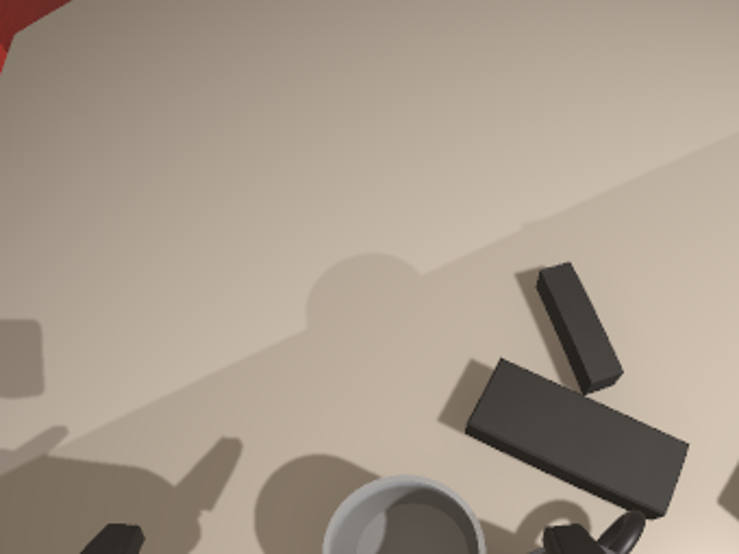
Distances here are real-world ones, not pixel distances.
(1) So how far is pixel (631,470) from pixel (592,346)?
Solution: 0.07 meters
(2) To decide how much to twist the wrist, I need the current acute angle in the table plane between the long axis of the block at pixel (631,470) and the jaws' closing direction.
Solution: 32°
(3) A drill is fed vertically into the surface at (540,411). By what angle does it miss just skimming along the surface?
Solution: 90°
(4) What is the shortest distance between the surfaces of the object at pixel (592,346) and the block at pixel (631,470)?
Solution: 0.01 meters
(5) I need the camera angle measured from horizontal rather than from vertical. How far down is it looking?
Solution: 56°
